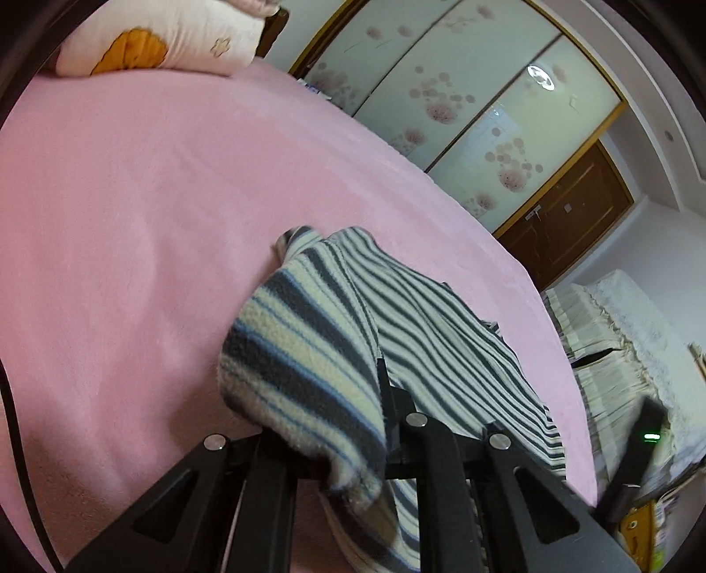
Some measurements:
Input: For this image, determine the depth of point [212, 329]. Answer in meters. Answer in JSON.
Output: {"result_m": 0.137}
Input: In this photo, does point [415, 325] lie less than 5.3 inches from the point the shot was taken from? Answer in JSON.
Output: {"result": false}
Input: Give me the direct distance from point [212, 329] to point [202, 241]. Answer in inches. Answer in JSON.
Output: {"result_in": 2.8}
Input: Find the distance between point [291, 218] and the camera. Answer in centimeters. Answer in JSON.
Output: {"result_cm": 25.2}
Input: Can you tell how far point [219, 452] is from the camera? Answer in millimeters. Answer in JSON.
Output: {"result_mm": 63}
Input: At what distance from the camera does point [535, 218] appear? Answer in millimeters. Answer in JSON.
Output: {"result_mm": 2110}
